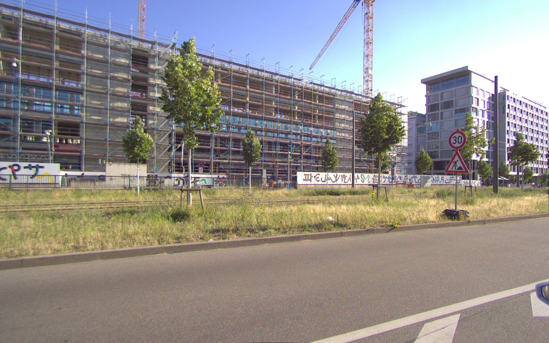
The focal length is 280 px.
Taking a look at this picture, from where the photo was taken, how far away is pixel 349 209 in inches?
462

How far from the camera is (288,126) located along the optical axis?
54371mm

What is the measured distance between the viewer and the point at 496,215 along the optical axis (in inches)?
383

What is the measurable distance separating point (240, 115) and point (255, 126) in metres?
3.47

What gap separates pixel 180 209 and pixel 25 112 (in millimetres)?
37863

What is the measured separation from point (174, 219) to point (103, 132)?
36.7 meters

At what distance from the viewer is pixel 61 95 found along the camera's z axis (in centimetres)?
3591

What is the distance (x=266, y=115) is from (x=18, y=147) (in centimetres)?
3429

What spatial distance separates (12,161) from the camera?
28.1m

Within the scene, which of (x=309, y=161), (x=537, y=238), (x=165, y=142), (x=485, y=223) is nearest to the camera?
(x=537, y=238)

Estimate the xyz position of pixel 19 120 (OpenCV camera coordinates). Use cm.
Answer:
(-3023, -604, 3305)

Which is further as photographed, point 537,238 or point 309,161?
point 309,161

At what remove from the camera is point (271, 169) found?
52.5 metres

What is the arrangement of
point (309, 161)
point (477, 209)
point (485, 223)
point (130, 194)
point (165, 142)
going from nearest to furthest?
point (485, 223) < point (477, 209) < point (130, 194) < point (165, 142) < point (309, 161)

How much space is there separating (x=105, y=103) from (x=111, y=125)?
9.46ft

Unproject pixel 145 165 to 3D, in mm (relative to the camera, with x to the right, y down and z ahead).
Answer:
(-19147, -1132, 41264)

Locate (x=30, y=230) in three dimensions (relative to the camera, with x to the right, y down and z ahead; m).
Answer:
(-5.70, 1.26, 6.52)

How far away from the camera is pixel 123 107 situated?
1561 inches

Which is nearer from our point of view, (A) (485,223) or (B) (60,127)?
(A) (485,223)

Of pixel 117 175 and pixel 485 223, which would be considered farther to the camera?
pixel 117 175

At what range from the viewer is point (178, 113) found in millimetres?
9761

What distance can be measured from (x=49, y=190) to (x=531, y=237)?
26653mm

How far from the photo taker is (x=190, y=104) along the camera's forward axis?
9813mm
